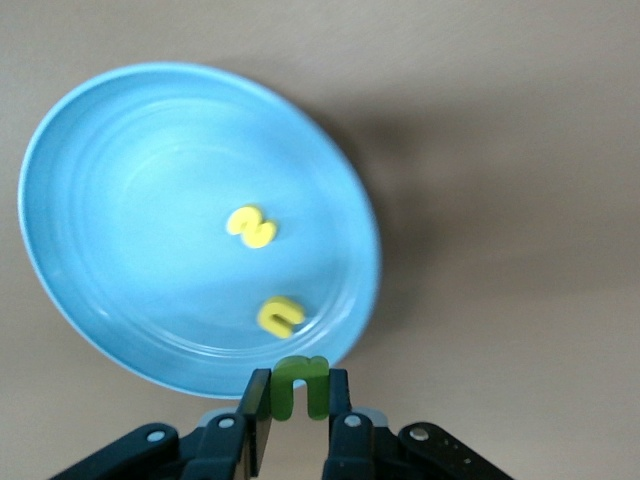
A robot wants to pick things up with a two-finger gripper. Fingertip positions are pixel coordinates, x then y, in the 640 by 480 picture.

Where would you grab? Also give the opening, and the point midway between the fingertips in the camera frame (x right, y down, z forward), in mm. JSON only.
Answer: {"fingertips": [[221, 206], [283, 245]], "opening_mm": 41, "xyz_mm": [-39, -10, 218]}

